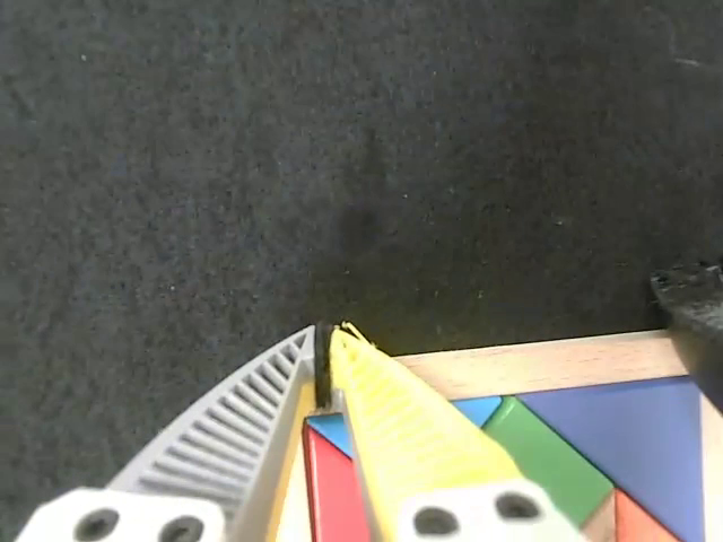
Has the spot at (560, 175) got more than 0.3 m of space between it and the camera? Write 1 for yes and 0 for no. 0
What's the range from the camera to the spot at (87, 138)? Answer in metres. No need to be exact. 0.12 m
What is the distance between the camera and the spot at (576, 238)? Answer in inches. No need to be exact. 5 in
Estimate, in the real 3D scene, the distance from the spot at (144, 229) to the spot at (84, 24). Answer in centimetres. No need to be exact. 5 cm
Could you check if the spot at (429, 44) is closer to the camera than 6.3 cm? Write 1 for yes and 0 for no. 0
